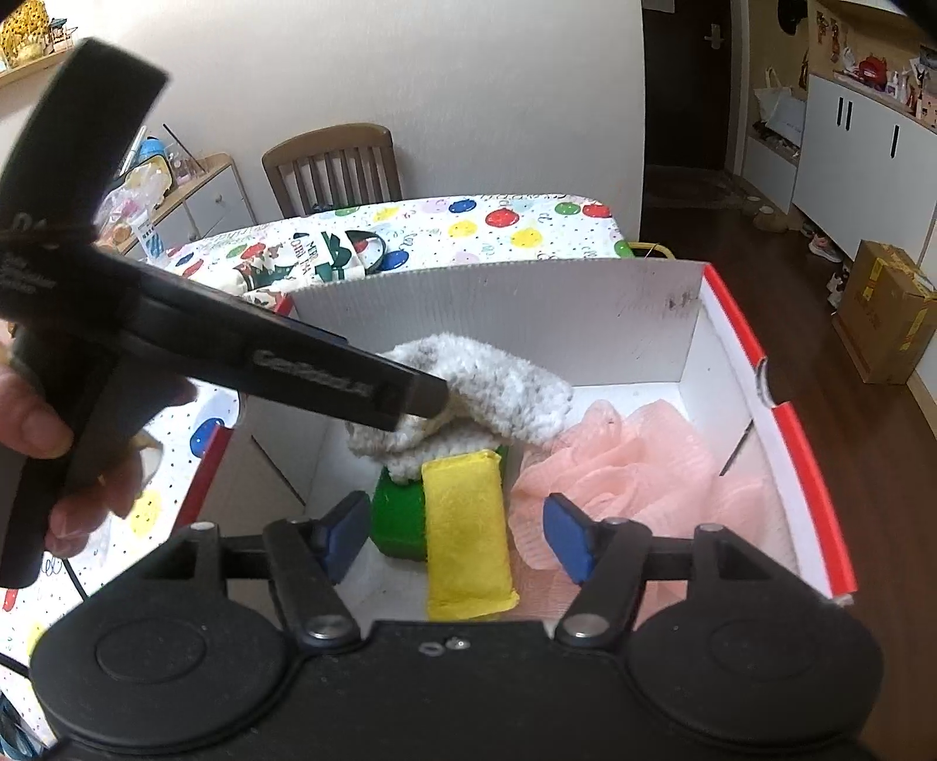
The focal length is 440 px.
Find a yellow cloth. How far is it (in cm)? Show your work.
Position in the image: (467, 532)
Edge pixels: (427, 541), (506, 530)
Size in pixels = sqrt((506 - 427)^2 + (541 - 530)^2) = 80 px
Real size ≈ 3.9 cm
Distance from the camera = focal length * real size / size in pixels = 440 * 3.9 / 80 = 21.4 cm
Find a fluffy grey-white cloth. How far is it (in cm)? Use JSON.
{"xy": [512, 400], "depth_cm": 22.1}
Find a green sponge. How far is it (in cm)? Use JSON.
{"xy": [398, 508], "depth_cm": 24.1}
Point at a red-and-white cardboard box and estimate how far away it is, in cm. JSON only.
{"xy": [632, 331], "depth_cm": 28.0}
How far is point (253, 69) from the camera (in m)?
0.92
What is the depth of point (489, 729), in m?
0.04
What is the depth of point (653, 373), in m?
0.30
